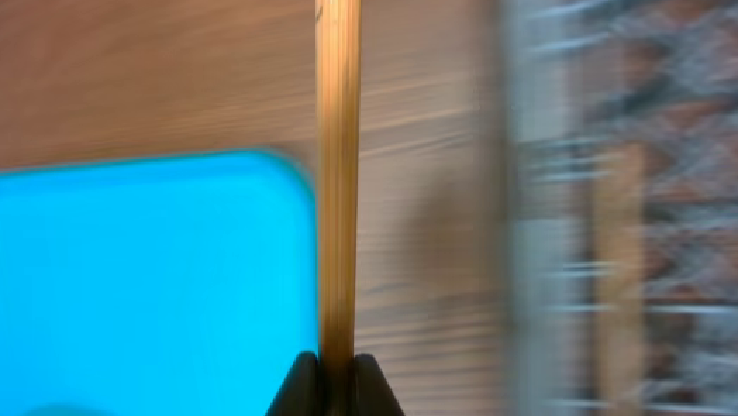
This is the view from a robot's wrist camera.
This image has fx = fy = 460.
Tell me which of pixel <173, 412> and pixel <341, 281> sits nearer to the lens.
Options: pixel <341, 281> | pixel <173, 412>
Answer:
pixel <341, 281>
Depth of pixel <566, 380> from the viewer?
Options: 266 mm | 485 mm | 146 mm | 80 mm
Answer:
266 mm
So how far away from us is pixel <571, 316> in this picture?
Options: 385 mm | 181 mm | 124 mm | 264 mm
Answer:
264 mm
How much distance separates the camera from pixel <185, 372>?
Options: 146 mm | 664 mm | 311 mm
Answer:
311 mm
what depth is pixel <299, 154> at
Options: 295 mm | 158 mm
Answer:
295 mm
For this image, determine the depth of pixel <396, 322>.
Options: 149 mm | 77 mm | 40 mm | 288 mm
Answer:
288 mm
